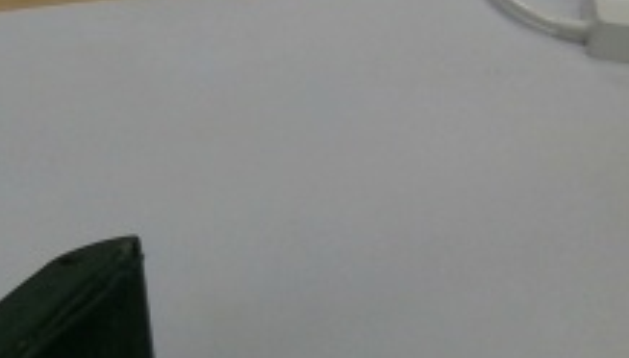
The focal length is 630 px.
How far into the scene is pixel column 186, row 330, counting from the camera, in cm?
21.1cm
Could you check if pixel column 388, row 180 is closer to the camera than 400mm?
Yes
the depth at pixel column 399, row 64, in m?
0.365m
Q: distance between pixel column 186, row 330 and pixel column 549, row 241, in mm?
145mm
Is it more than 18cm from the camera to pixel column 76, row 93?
Yes
